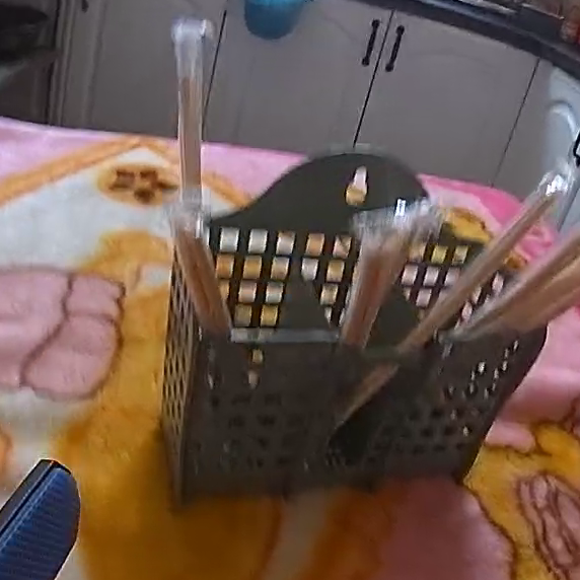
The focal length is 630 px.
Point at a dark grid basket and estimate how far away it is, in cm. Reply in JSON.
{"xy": [254, 406], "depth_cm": 27.2}
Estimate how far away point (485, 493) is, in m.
0.352
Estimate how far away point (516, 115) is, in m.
1.597
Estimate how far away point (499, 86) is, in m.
1.559
